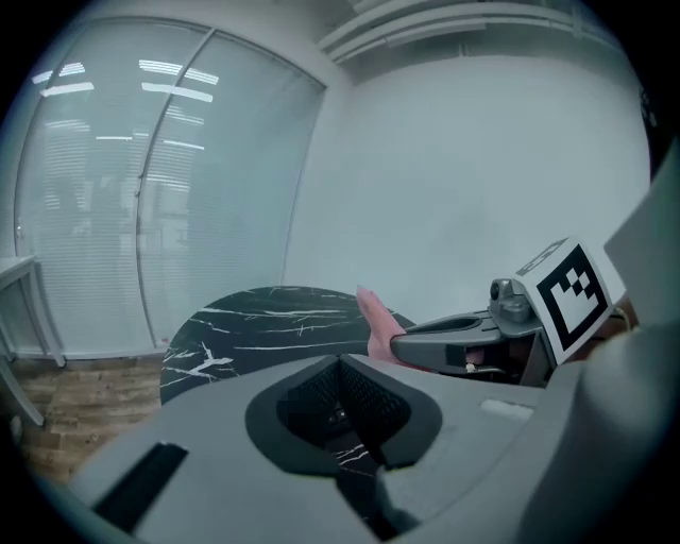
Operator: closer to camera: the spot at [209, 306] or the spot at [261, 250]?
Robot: the spot at [209, 306]
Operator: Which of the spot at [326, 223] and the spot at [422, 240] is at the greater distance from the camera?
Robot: the spot at [326, 223]
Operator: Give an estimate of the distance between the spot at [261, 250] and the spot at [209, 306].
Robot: 33.0 inches
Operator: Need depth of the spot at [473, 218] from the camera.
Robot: 26.3 inches
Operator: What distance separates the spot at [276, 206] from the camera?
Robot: 45.7 inches
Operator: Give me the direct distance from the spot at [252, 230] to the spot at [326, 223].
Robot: 22.0 inches
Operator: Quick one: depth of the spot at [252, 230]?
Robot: 42.9 inches
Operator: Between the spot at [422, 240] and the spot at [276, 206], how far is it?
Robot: 42.1 inches
